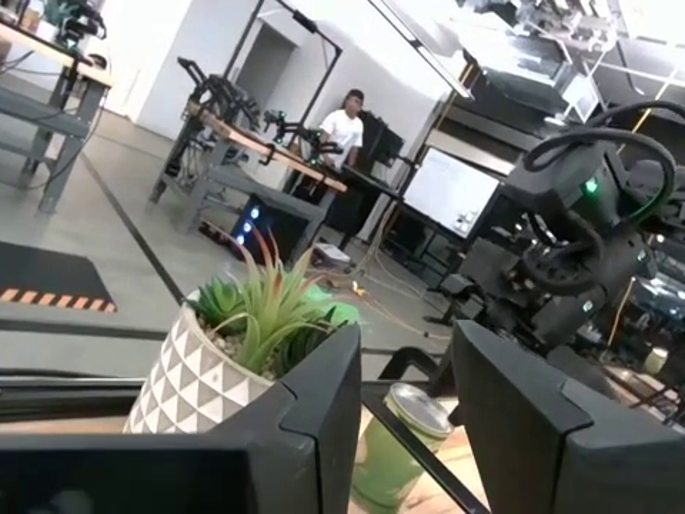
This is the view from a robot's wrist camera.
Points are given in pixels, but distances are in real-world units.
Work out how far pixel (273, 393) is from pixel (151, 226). 11.7 ft
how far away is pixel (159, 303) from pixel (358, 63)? 11.4 ft
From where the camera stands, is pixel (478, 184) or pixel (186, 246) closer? Pixel (186, 246)
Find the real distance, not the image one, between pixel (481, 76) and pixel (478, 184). 4.7 ft
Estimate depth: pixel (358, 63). 15.8 ft
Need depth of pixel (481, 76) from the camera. 16.3 ft
